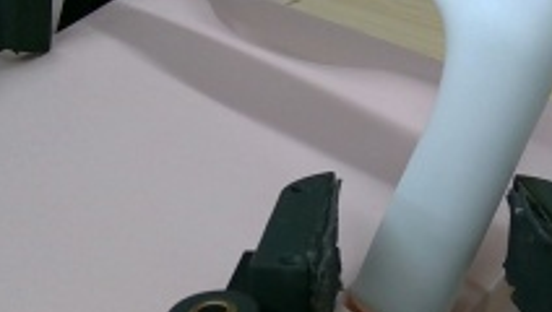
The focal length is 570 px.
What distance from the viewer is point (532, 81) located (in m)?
0.08

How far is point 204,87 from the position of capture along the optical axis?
0.646 feet

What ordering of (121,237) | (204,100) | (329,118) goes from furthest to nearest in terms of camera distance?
(204,100) → (329,118) → (121,237)

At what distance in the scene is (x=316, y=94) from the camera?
0.18 m

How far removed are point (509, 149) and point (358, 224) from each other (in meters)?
0.05

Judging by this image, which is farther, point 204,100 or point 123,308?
point 204,100

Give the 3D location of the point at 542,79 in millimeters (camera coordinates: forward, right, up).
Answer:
(80, 40, 12)

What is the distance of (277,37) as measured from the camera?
0.21 meters

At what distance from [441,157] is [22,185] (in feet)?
0.44

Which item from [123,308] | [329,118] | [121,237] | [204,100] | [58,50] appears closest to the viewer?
[123,308]

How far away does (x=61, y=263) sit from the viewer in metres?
0.14

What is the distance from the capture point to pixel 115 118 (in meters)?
0.20

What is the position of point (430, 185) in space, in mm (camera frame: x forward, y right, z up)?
(86, 24, -5)

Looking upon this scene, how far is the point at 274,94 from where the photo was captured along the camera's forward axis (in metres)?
0.18

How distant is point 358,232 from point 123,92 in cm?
11.4

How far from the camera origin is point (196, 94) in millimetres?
194

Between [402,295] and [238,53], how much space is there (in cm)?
13.4

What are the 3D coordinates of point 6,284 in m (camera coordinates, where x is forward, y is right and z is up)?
(0.137, -0.059, -0.029)

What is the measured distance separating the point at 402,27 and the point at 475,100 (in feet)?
1.32

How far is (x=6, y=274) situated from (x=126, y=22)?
128mm

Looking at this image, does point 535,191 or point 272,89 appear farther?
point 272,89

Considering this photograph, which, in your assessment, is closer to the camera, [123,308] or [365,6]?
[123,308]

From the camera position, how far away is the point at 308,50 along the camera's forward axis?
20.1 cm
